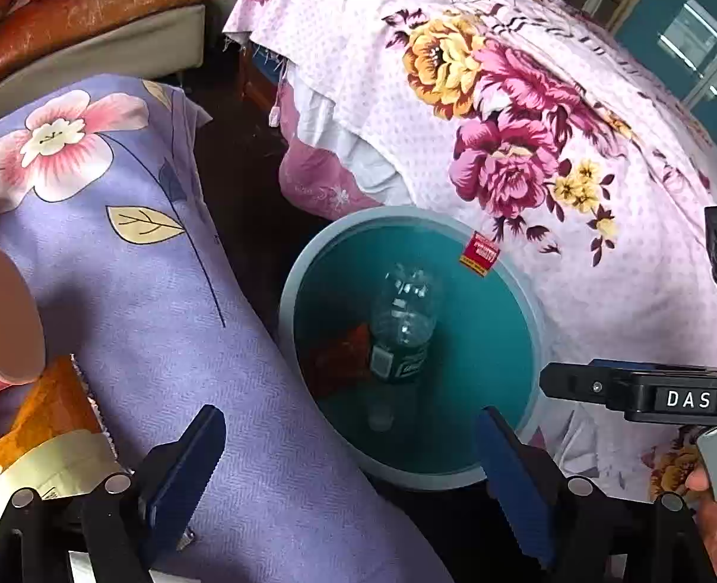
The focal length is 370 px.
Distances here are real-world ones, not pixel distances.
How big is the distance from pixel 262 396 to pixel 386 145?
1.180ft

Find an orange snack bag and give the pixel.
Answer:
(31, 453)

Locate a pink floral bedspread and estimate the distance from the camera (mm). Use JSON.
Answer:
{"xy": [476, 109], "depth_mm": 321}

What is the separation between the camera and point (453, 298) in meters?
0.382

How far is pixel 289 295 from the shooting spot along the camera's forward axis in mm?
249

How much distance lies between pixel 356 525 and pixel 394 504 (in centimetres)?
8.2

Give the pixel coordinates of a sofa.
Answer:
[60,19]

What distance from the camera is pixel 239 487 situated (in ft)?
0.461

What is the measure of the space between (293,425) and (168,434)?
6.1 cm

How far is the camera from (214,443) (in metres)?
0.098

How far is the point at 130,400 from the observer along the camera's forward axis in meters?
0.144

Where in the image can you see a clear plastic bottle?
[405,322]

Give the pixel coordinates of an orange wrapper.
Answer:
(339, 358)

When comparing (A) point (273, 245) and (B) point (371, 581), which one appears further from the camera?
(A) point (273, 245)

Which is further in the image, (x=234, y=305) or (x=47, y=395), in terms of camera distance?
(x=234, y=305)

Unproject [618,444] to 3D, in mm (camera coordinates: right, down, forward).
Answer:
(283, 158, 294)

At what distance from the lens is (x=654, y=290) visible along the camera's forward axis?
250mm

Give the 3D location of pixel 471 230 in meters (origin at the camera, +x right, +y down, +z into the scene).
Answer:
(0.106, -0.058, 0.328)

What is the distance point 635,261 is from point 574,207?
76 mm

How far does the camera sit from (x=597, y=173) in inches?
10.50

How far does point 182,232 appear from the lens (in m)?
0.190

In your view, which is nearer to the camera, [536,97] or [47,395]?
[47,395]
